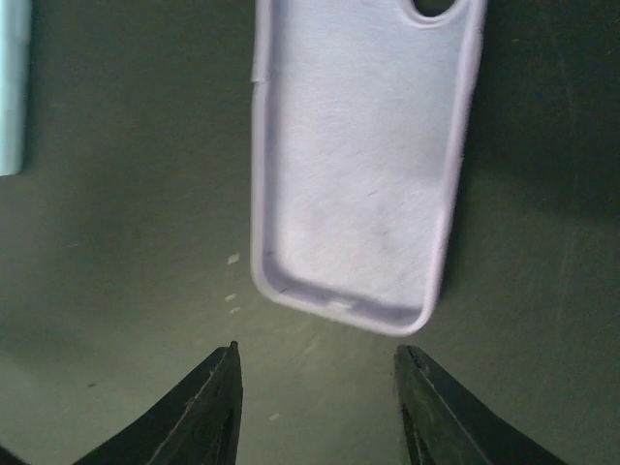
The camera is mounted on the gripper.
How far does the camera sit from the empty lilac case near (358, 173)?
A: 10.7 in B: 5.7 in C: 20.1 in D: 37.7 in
B
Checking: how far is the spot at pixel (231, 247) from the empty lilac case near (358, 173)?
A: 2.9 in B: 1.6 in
A
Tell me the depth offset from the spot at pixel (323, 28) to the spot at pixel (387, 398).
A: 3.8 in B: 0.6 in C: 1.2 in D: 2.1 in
C
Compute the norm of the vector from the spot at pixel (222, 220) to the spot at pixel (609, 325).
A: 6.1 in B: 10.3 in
A
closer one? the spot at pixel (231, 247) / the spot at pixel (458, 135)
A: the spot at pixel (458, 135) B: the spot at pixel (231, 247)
A
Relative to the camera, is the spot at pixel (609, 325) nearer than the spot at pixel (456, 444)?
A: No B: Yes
A
